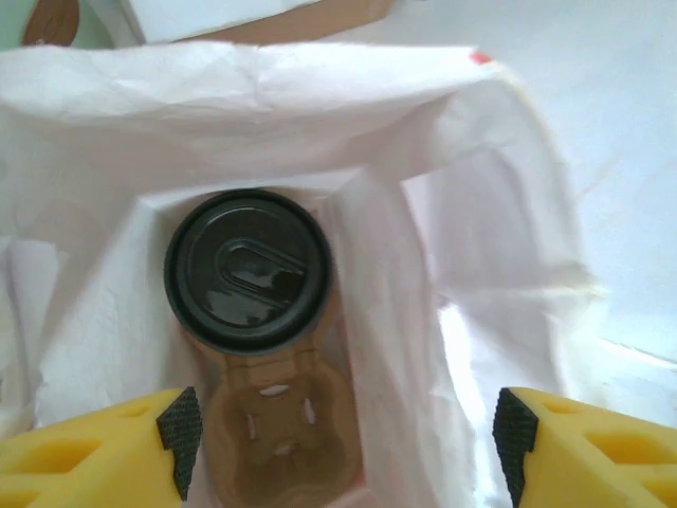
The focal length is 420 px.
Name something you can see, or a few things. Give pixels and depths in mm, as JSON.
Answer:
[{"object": "brown cardboard carrier", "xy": [280, 434], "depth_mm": 316}, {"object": "takeout coffee", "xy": [249, 269], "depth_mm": 216}]

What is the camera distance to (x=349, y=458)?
29.9cm

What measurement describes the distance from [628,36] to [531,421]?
507 mm

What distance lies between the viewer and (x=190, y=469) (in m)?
0.089

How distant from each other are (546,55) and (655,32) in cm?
13.6

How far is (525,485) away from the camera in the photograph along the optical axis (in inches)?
3.13

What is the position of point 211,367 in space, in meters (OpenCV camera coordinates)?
(-0.094, 0.084, 0.304)

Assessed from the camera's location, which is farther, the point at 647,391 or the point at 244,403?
the point at 647,391

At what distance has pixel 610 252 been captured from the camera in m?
0.407

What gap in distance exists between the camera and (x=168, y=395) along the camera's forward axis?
0.086 m

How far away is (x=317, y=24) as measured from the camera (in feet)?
1.100

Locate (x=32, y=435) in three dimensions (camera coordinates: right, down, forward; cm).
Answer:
(-5.2, 3.1, 6.9)

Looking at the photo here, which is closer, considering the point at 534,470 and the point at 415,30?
the point at 534,470

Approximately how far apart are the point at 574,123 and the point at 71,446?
1.527ft

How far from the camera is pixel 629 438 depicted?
0.069 metres

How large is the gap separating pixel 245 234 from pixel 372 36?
0.826 ft

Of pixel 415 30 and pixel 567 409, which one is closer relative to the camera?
pixel 567 409

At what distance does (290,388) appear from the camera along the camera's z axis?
318mm
